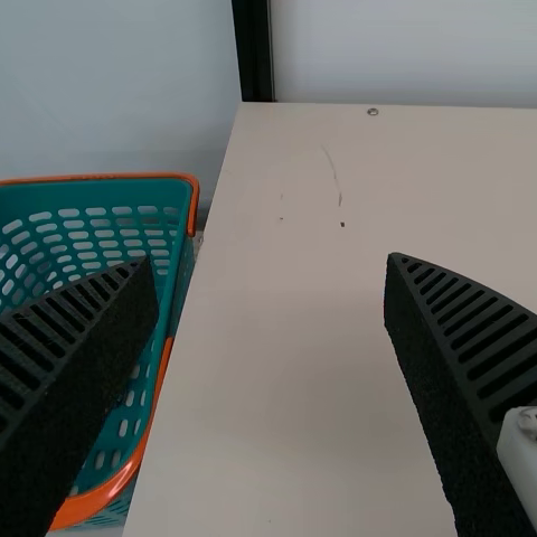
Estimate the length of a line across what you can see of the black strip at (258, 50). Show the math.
Actual span ≈ 4.0 cm
Edge pixels: (237, 52), (271, 49)
Apparent span = √((271 - 237)² + (52 - 49)²) = 34 px
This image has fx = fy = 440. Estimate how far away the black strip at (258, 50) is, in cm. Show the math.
Distance from the camera = focal length × actual span / apparent span = 440 × 4.0 / 34 = 51.8 cm
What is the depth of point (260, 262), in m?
0.376
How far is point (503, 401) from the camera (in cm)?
7.8
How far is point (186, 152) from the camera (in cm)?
68.3
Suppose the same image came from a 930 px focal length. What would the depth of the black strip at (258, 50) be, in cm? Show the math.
Distance from the camera = focal length × actual span / apparent span = 930 × 4.0 / 34 = 109.4 cm
